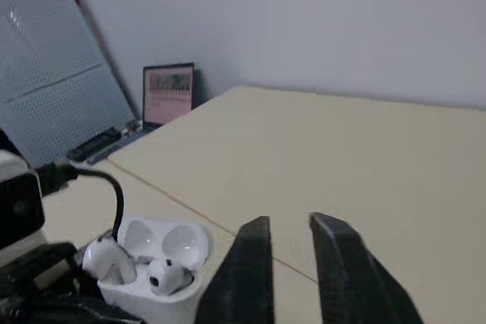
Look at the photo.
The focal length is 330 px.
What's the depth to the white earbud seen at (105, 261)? 0.149 m.
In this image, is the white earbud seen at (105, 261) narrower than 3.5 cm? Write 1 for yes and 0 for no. 1
